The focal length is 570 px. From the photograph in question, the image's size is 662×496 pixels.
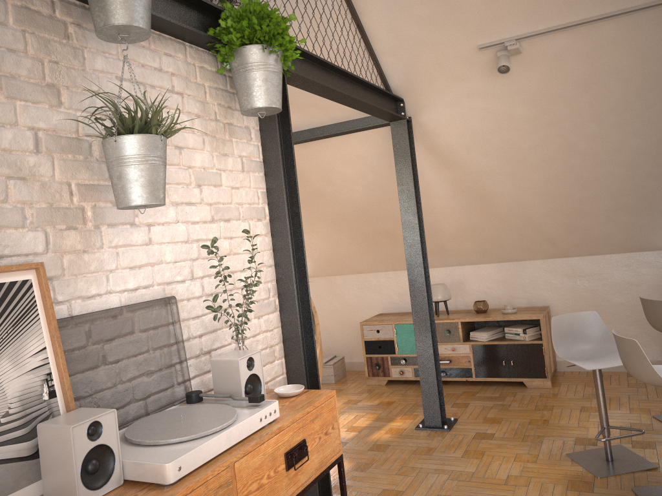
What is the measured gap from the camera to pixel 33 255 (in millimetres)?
1576

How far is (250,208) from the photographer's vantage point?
2535 millimetres

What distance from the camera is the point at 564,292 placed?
5.47 metres

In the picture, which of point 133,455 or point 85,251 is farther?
point 85,251

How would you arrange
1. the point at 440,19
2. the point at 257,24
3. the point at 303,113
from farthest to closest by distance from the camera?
the point at 303,113, the point at 440,19, the point at 257,24

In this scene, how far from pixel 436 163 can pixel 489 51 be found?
3.81 ft

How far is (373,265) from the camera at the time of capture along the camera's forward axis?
6.23 m

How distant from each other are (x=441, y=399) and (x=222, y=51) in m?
3.21

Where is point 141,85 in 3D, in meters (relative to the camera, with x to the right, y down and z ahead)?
(-0.67, -0.49, 2.02)

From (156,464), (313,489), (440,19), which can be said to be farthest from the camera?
(440,19)

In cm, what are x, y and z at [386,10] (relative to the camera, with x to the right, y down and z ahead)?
(36, -141, 378)

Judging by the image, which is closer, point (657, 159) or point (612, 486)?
point (612, 486)

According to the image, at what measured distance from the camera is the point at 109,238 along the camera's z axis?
1.82 meters

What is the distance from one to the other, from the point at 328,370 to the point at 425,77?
3.28m

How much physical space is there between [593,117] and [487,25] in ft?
3.62

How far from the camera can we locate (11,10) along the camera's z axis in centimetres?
160

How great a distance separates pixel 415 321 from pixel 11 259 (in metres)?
3.27

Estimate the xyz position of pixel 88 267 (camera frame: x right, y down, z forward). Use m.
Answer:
(-0.73, 0.13, 1.73)

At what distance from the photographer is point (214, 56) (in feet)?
7.94

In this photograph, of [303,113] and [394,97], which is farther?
[303,113]

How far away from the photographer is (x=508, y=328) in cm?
524

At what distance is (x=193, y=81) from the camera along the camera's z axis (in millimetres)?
2283

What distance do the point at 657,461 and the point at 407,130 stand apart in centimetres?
268
